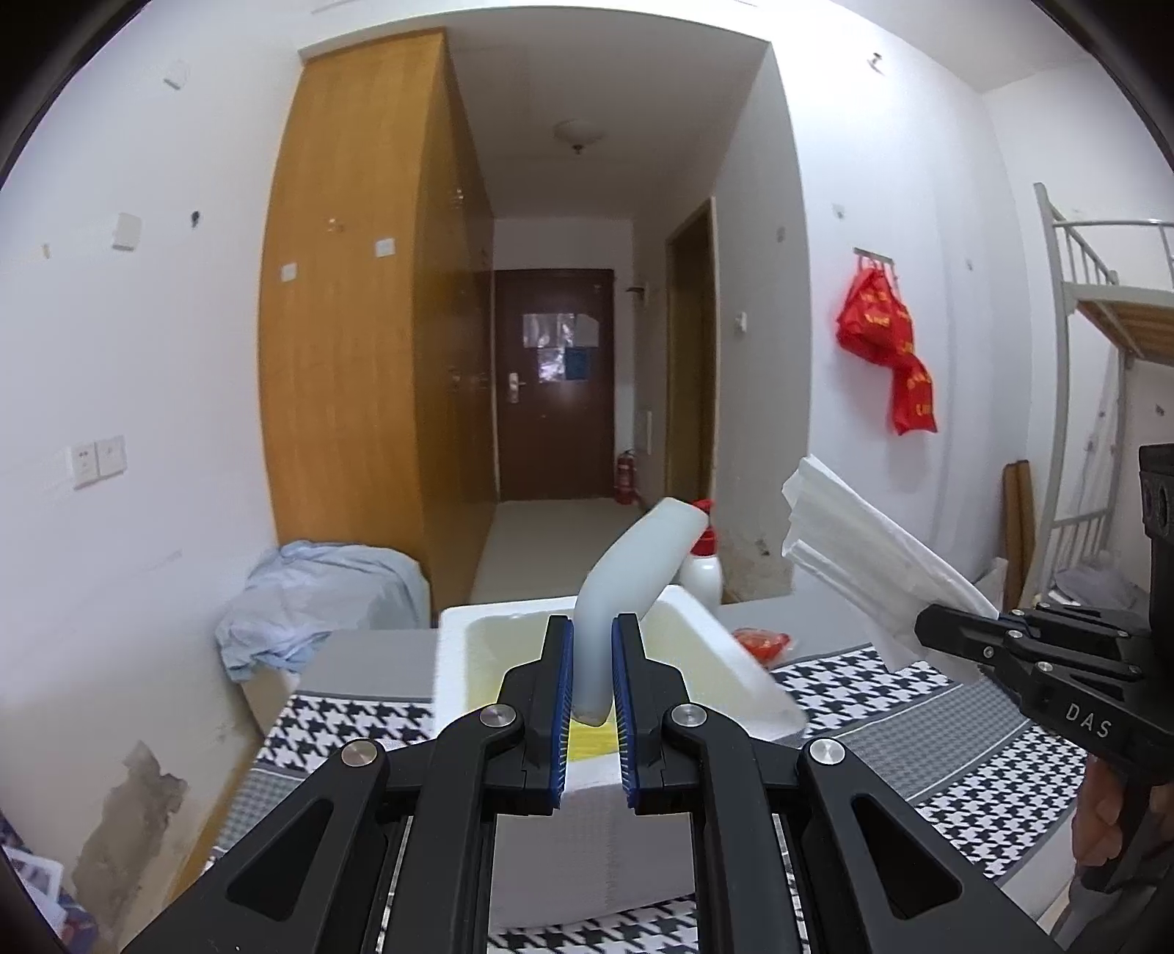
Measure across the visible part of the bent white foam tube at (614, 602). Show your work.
Physical span ≈ 2.0 cm
Edge pixels: (581, 585), (641, 616)
Span in pixels = √((641 - 581)² + (616 - 585)²) = 68 px
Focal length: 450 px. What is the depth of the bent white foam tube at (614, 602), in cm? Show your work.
Depth = focal length · physical span / span in pixels = 450 · 2.0 / 68 = 13.2 cm
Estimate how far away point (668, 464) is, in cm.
295.7
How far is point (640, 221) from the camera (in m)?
3.182
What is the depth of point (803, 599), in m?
0.630
